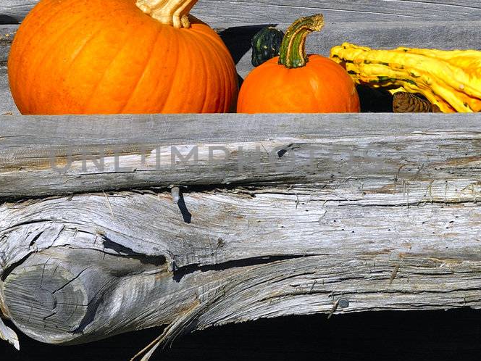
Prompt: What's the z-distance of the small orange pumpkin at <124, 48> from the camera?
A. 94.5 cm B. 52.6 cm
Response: A

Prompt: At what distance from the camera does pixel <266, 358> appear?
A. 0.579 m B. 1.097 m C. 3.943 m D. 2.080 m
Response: B

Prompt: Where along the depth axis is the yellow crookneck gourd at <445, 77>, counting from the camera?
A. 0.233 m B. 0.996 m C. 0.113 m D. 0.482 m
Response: B

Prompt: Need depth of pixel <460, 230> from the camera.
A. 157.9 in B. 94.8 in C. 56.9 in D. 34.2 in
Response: D

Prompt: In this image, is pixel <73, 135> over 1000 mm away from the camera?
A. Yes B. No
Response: B

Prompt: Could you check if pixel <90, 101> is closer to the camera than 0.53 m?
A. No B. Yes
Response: A

